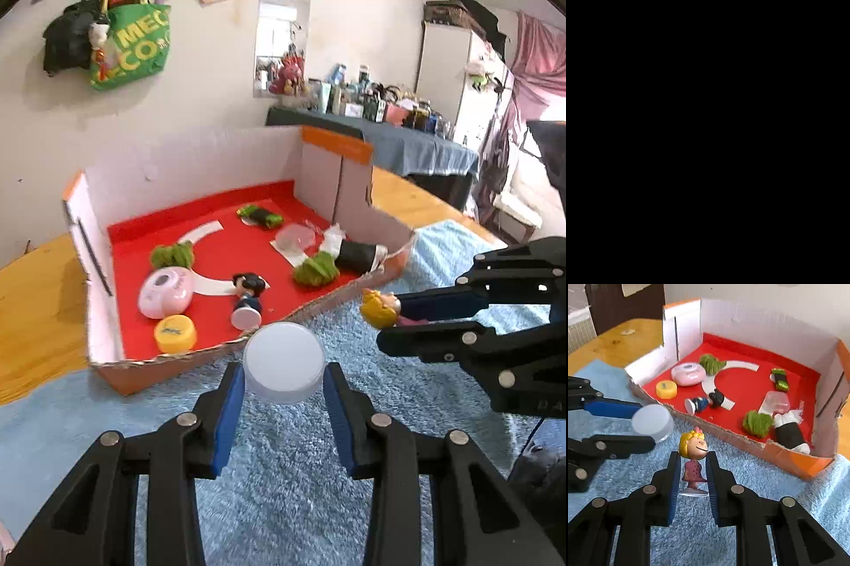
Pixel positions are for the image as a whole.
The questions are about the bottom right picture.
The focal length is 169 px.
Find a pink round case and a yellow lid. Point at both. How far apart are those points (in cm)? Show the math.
Pink round case: pixel (689, 373), depth ≈ 26.8 cm
Yellow lid: pixel (666, 388), depth ≈ 25.6 cm
Difference across the image ≈ 4.4 cm
Depth difference = 26.8 − 25.6 = 1.2 cm
Total distance = √(difference across the image² + depth difference²) = √(4.4² + 1.2²) = 4.6 cm
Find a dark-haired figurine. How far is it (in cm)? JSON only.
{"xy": [707, 402], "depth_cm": 23.5}
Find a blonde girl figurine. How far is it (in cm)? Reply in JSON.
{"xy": [693, 458], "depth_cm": 11.7}
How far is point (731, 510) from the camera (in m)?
0.067
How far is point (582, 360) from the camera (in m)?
0.408
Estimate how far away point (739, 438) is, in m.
0.176
